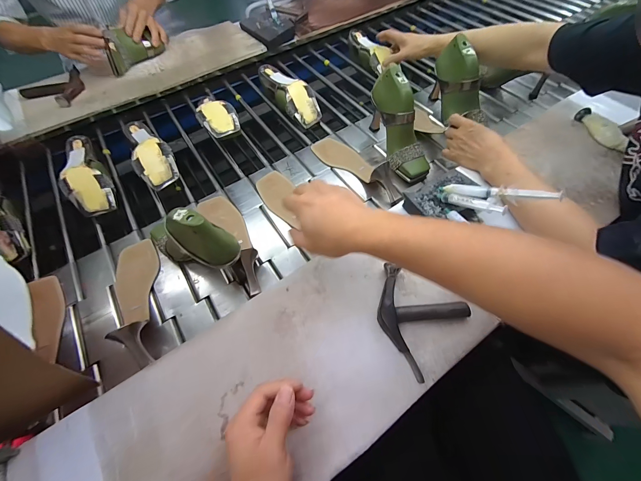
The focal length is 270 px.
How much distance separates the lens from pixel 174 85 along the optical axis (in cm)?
81.4

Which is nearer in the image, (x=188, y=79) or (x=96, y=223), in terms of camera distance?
(x=96, y=223)

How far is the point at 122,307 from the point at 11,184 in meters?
0.46

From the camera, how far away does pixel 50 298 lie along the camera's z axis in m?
0.48

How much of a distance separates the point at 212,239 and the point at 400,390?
337mm

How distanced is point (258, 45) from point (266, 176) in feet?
1.64

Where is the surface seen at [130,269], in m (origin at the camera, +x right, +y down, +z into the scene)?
(-0.367, 0.056, 0.528)

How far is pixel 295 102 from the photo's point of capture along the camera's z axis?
702mm

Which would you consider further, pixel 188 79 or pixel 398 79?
pixel 188 79

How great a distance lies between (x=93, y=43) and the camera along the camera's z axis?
70.9 cm

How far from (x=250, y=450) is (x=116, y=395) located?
0.740 ft

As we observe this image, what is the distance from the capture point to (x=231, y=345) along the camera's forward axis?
0.40 metres

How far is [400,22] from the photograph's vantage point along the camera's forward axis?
102.5 centimetres

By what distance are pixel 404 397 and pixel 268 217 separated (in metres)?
0.41

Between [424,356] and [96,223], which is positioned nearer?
[424,356]

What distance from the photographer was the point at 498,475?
0.40 meters

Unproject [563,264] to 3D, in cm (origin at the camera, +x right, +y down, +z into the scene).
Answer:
(18.3, 1.8, 20.6)

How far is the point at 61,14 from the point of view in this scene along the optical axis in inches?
34.42

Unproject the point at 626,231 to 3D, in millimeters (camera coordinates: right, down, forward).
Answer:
(398, -11, 356)

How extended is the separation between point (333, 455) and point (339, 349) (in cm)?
12.4

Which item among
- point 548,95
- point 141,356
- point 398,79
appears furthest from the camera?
point 548,95

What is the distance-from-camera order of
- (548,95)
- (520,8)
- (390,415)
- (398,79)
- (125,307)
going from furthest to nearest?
(520,8), (548,95), (398,79), (125,307), (390,415)

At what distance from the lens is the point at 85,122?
74.2 cm
